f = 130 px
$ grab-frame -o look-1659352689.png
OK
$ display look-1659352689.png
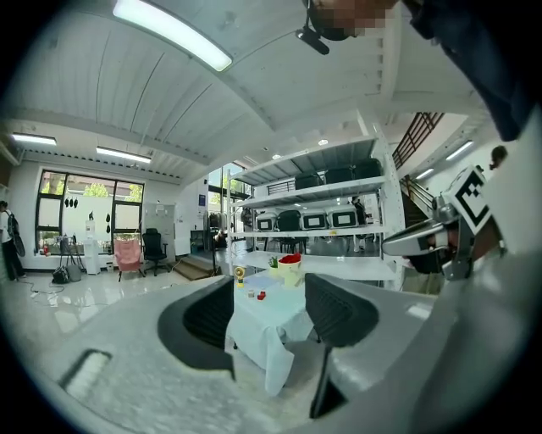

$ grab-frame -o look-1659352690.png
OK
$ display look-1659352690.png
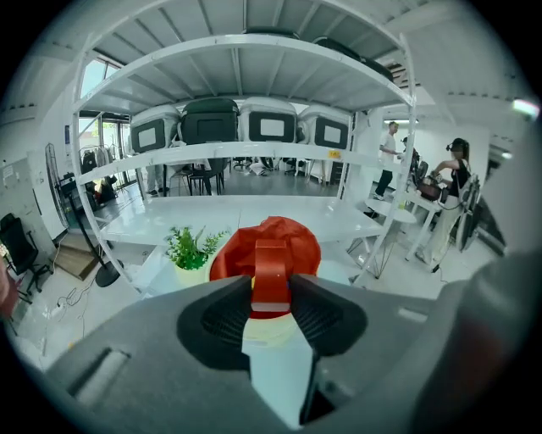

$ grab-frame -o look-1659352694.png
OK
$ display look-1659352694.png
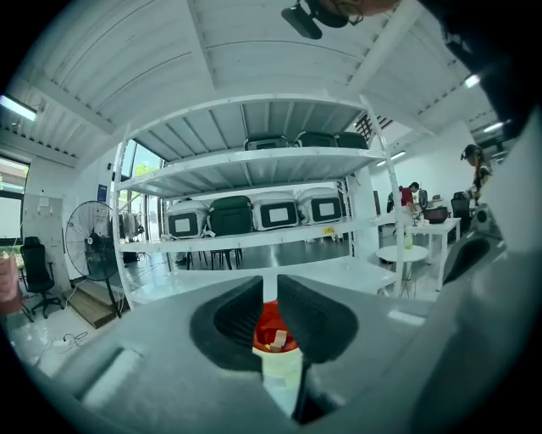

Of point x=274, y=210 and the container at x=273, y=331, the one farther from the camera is point x=274, y=210.
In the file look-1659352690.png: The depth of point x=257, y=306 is 0.09m.
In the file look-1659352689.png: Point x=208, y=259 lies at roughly 3.26m from the camera.
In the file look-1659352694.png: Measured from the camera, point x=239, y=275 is 1.04m away.
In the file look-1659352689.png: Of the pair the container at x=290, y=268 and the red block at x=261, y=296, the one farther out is the container.
